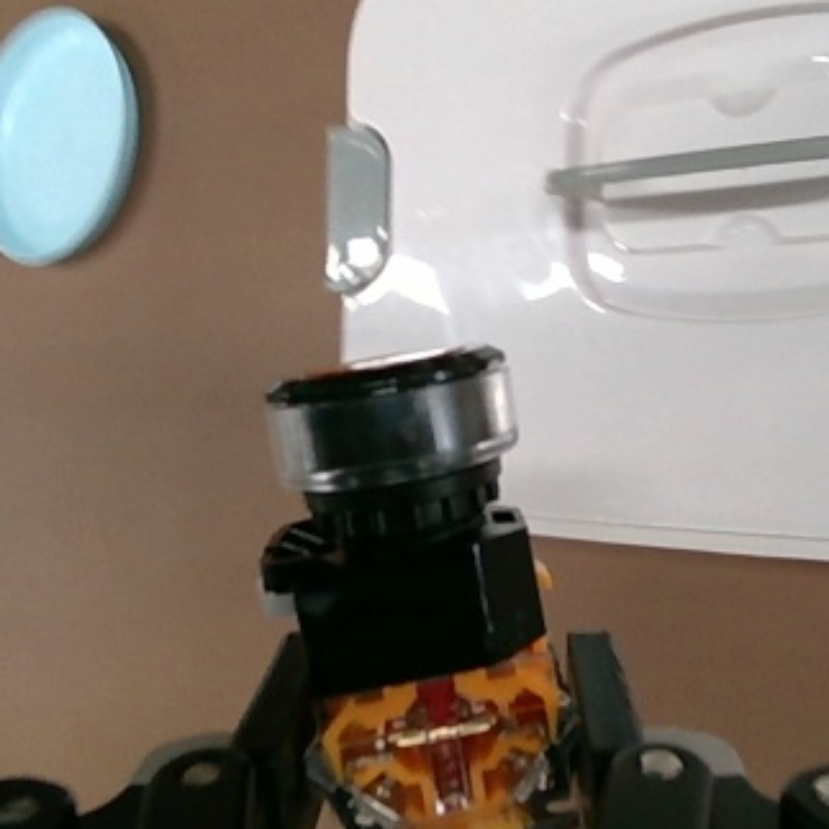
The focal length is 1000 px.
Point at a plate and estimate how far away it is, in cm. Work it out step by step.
Location: (55, 111)
Opposite edges: (53, 8), (53, 263)
Size in pixels = 263 - 8 = 255 px
Real size: about 18.8 cm
Distance from the camera = focal length * real size / size in pixels = 1000 * 18.8 / 255 = 73.7 cm
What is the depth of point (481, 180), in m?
0.355
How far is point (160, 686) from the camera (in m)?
0.636
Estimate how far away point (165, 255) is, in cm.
66.1
